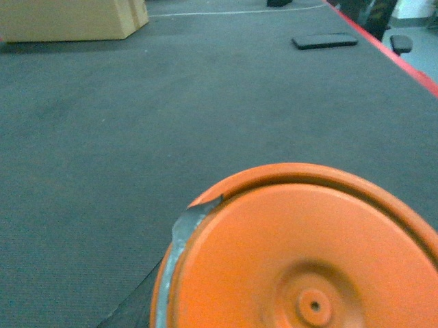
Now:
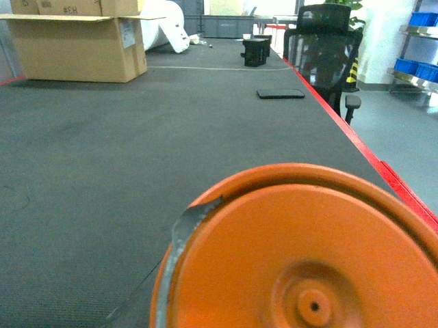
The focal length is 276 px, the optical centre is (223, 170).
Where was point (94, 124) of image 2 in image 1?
[85, 101]
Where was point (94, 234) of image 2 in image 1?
[86, 311]
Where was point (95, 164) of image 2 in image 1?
[87, 167]
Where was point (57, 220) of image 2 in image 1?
[29, 281]
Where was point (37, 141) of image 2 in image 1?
[10, 132]
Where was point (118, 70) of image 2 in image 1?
[113, 22]
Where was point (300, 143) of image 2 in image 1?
[373, 115]
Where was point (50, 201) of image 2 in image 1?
[21, 240]
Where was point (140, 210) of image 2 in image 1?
[158, 254]
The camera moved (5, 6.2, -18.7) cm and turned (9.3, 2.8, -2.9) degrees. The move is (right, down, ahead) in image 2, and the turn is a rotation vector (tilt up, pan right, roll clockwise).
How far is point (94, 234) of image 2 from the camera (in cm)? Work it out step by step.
Match in image 1: (86, 311)
Lens distortion: small
Without the rotation = (86, 311) rotated by (-9.3, -2.8, 2.9) degrees = (44, 370)
Disparity in y = 370 - 234 = 136 px
Pixels from centre = 370 - 170 = 200 px
Depth = (focal length · move down - pixels from centre · move ahead) / disparity = (276 · 6.2 - 200 · (-18.7)) / 136 = (1711.2 - (-3740)) / 136 = 5451.2 / 136 = 40.1 cm
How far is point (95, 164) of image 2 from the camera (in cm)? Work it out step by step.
Match in image 1: (87, 167)
Lens distortion: small
Without the rotation = (87, 167) rotated by (-9.3, -2.8, 2.9) degrees = (68, 205)
Disparity in y = 205 - 164 = 41 px
Pixels from centre = 205 - 170 = 35 px
Depth = (focal length · move down - pixels from centre · move ahead) / disparity = (276 · 6.2 - 35 · (-18.7)) / 41 = (1711.2 - (-654.5)) / 41 = 2365.7 / 41 = 57.7 cm
